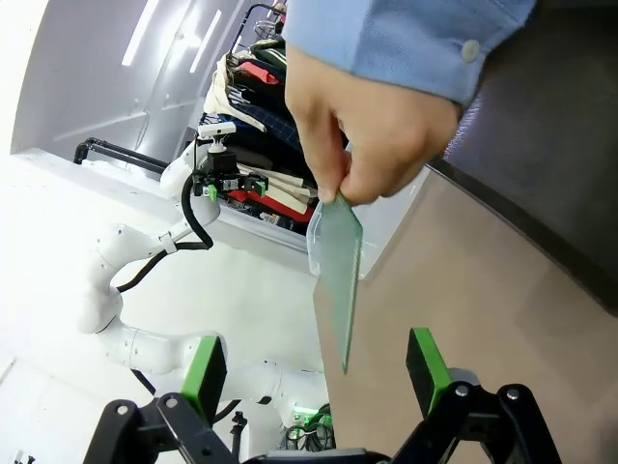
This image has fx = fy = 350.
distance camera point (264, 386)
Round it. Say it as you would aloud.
Eighty-four centimetres
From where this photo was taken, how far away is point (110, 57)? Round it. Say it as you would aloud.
Two hundred twenty-five centimetres
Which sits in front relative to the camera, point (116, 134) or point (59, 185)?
Point (59, 185)
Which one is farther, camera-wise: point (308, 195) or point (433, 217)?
Point (308, 195)
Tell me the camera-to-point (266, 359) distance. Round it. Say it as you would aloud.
Two hundred twelve centimetres
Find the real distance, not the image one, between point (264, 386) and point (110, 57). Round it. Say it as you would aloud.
Two hundred eighty centimetres
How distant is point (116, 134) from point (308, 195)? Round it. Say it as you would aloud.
Two hundred forty-nine centimetres
